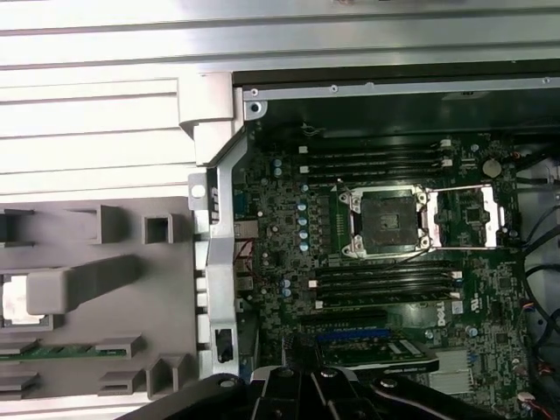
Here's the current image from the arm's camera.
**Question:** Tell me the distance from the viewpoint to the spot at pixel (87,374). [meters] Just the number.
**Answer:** 0.367

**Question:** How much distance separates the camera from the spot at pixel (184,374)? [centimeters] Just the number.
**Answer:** 35.6

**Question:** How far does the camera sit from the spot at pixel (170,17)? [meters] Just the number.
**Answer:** 0.385

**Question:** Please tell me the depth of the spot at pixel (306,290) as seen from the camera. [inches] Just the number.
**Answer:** 14.2

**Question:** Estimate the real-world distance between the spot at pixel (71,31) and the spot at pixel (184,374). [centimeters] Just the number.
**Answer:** 39.4

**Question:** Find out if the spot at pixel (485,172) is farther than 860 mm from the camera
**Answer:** Nope

